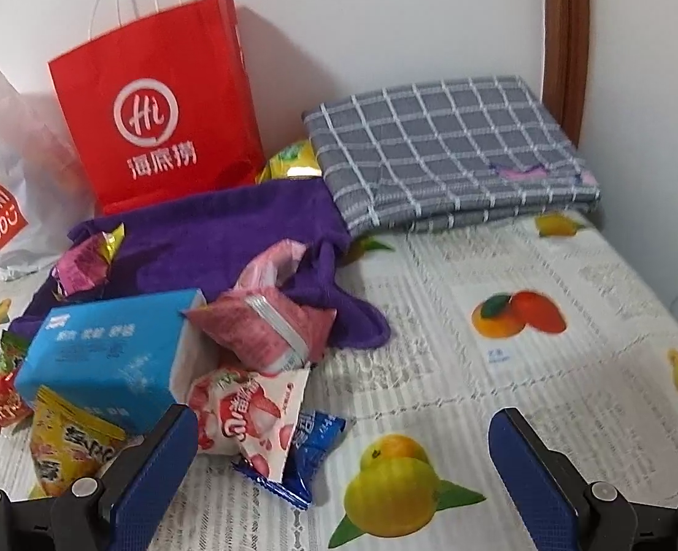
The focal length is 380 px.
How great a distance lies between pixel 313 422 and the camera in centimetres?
20.8

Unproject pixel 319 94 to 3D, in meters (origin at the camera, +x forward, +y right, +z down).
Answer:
(0.493, -0.028, -0.257)

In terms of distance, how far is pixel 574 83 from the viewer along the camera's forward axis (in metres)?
0.450

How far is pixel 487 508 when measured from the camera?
164 mm

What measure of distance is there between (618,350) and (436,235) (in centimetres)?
20.9

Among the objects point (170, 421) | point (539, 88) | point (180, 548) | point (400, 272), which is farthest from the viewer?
point (539, 88)

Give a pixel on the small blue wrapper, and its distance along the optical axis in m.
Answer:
(313, 440), 0.201 m

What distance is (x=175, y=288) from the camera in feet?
1.140

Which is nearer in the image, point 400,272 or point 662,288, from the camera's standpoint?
point 400,272

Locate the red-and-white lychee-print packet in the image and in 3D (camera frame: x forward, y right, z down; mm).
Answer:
[251, 416], at (193, -48, 76)

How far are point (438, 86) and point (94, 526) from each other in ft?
1.815

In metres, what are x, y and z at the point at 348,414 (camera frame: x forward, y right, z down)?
(0.227, 0.006, 0.087)

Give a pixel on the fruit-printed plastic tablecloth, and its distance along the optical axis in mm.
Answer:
[550, 391], 216 mm

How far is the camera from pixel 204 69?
1.162 feet

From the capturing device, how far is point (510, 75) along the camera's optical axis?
1.601 feet

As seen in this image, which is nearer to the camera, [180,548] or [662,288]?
[180,548]

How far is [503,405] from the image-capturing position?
0.710ft

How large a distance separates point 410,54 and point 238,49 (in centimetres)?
23.7

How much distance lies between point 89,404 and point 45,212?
0.341 meters

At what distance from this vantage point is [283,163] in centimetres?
44.9
